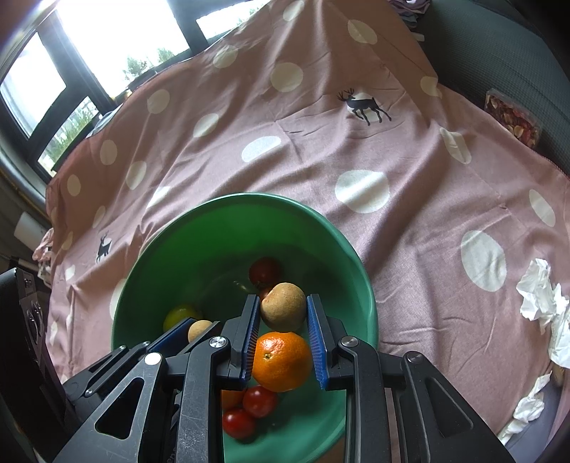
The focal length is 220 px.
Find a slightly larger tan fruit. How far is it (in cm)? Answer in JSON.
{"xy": [284, 312], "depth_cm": 10.8}
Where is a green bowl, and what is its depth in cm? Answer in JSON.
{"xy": [249, 197], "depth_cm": 16.0}
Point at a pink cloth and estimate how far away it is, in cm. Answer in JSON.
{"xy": [392, 150], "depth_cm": 25.8}
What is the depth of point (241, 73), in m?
0.367
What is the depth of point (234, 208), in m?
0.172
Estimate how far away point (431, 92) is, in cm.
27.4
